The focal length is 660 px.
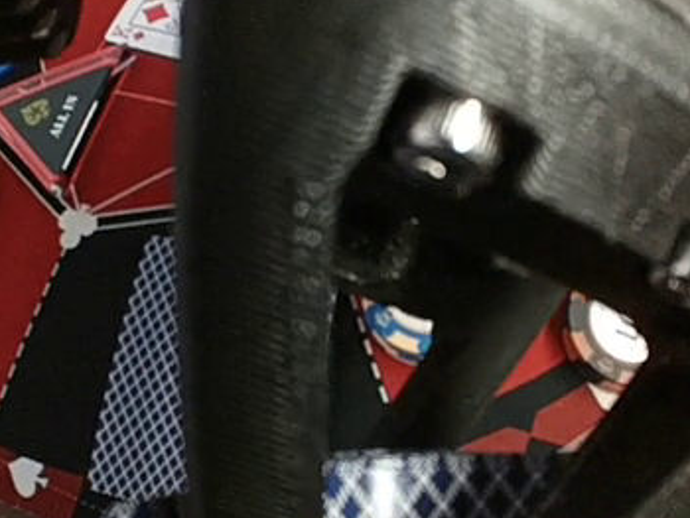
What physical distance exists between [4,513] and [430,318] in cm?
16.7

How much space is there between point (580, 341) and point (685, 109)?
15.8 centimetres

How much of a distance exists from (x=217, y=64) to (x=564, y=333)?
0.574 ft

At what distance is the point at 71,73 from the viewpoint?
251mm

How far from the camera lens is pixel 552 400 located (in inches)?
7.36

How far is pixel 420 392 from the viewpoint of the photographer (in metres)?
0.113

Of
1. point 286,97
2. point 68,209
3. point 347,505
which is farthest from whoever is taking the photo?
point 68,209

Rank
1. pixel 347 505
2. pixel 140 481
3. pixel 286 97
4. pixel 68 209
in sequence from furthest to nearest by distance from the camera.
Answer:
pixel 68 209
pixel 140 481
pixel 347 505
pixel 286 97

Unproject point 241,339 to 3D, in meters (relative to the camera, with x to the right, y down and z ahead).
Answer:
(-0.006, 0.005, 0.038)

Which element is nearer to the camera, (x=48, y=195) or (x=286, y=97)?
(x=286, y=97)

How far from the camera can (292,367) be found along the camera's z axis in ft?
0.128

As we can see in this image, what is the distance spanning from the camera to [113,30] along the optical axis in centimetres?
26.1

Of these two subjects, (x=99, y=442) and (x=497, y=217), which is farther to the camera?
(x=99, y=442)

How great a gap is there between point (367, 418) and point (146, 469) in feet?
0.227

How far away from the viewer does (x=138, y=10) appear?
10.32 inches

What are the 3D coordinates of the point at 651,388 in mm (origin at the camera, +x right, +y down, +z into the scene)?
(26, 11, 52)

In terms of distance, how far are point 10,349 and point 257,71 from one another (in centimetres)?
21.2

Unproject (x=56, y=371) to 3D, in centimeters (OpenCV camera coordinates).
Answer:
(-9.7, 3.6, 20.5)

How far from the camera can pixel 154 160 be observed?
0.233m

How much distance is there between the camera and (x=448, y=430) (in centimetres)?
10.9

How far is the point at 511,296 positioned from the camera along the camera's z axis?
4.48 inches

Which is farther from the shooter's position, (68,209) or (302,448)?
(68,209)

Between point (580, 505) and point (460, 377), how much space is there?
0.062m
